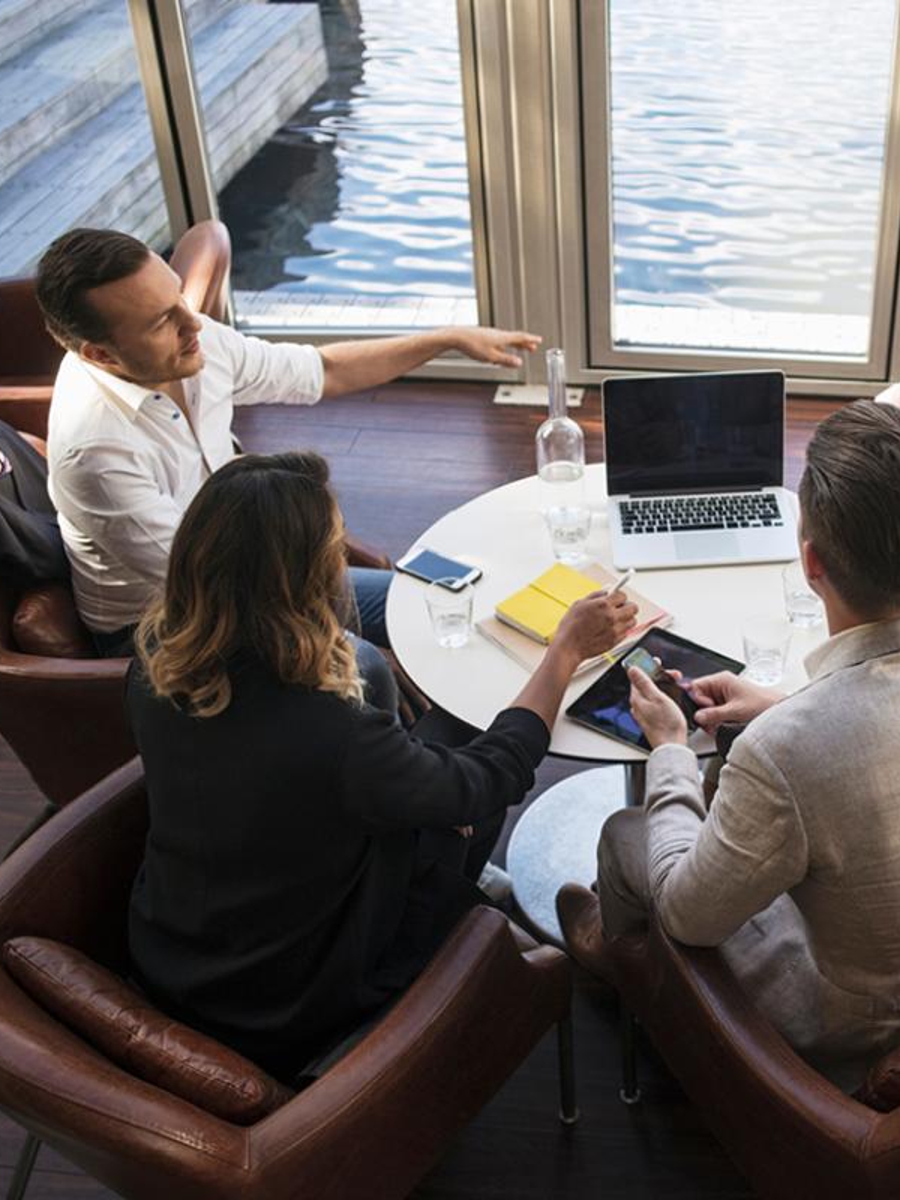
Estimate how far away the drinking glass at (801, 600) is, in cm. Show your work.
Opposite edges: (790, 563), (810, 630)
Real size ≈ 11.9 cm
Size in pixels = √((810 − 790)² + (630 − 563)²) = 70 px
Focal length ≈ 1360 px
Distance = focal length × real size ÷ size in pixels = 1360 × 11.9 ÷ 70 = 231.2 cm
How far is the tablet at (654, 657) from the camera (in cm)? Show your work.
Opposite edges: (566, 712), (743, 667)
Real size ≈ 29.7 cm
Size in pixels = √((743 − 566)² + (712 − 667)²) = 183 px
Distance = focal length × real size ÷ size in pixels = 1360 × 29.7 ÷ 183 = 220.7 cm
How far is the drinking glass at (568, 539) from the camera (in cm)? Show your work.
Opposite edges: (572, 505), (572, 566)
Real size ≈ 11.5 cm
Size in pixels = 566 − 505 = 61 px
Distance = focal length × real size ÷ size in pixels = 1360 × 11.5 ÷ 61 = 256.4 cm
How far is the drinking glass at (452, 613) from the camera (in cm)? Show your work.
Opposite edges: (449, 590), (449, 648)
Real size ≈ 10.1 cm
Size in pixels = 648 − 590 = 58 px
Distance = focal length × real size ÷ size in pixels = 1360 × 10.1 ÷ 58 = 236.8 cm
